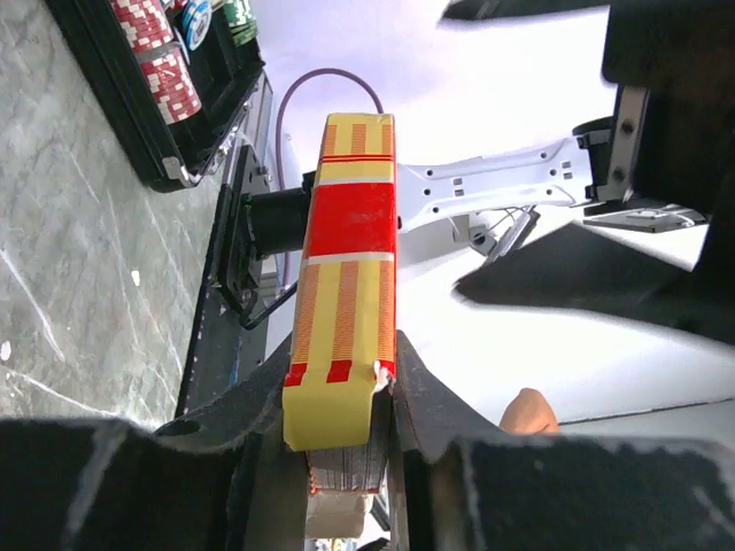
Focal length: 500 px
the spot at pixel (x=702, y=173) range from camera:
7.3 in
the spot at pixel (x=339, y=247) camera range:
4.4 in
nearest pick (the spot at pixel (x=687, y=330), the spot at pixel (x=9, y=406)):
the spot at pixel (x=687, y=330)
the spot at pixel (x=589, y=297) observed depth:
6.8 in
